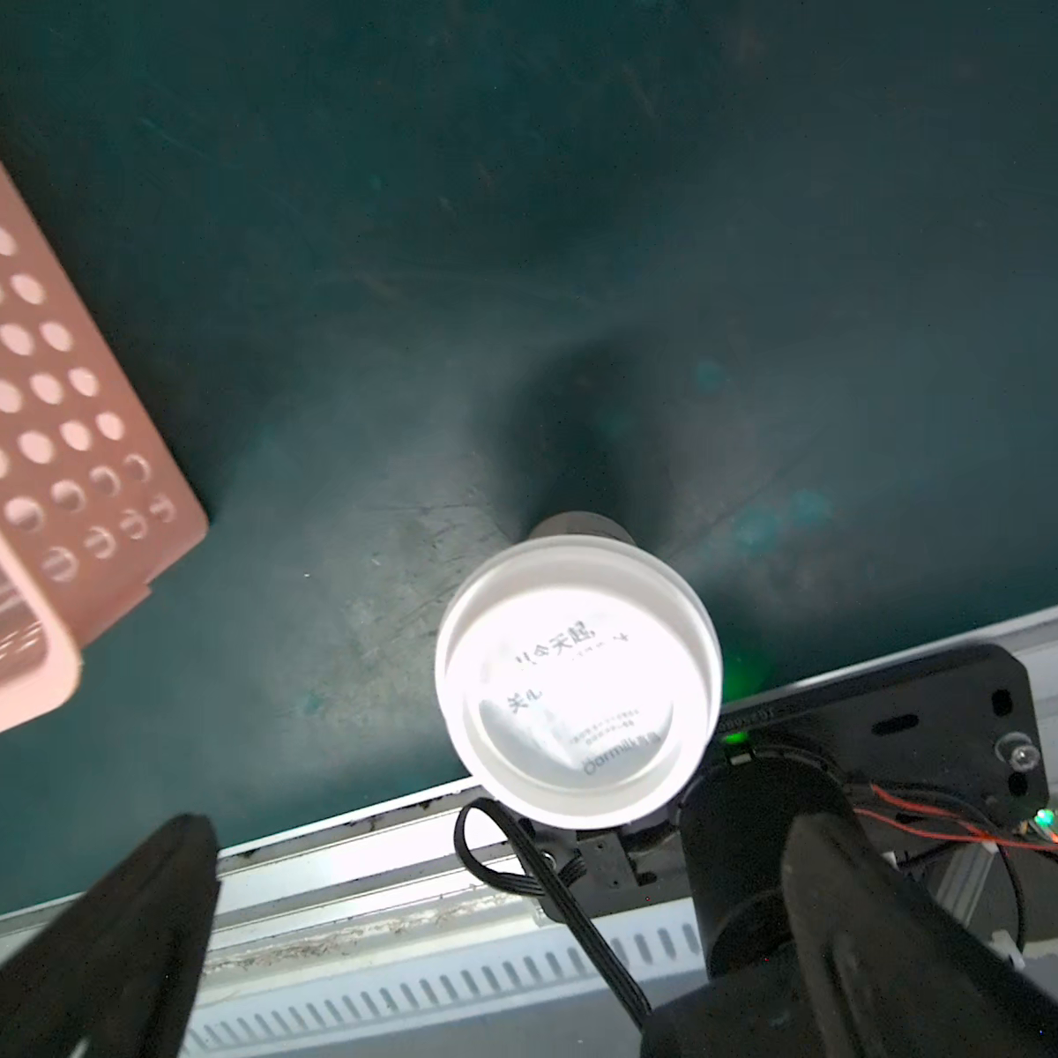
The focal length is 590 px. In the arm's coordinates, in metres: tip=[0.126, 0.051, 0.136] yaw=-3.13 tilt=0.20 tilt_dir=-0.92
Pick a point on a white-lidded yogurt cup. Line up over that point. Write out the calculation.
White-lidded yogurt cup: pixel (581, 674)
Where the gripper would land: (518, 676)
Gap right in the picture ~ 0.015 m
Gap up in the picture ~ 0.003 m
Picture right, in the arm's axes = (cos(yaw), sin(yaw)) = (cos(-3.13), sin(-3.13)) = (-1.000, -0.012)
Picture up, in the arm's axes = (-sin(yaw), cos(yaw)) = (0.012, -1.000)
Move = gap right * picture right + gap up * picture up = 0.015 * (-1.000, -0.012) + 0.003 * (0.012, -1.000) = (-0.015, -0.003) m
New position = tip + move = (0.126, 0.051) + (-0.015, -0.003) = (0.111, 0.048) m
Distance to move = sqrt((-0.015)**2 + (-0.003)**2) = 0.015 m
Lined up before the move (within 0.02 m)? 0.015 < 0.02, so yes
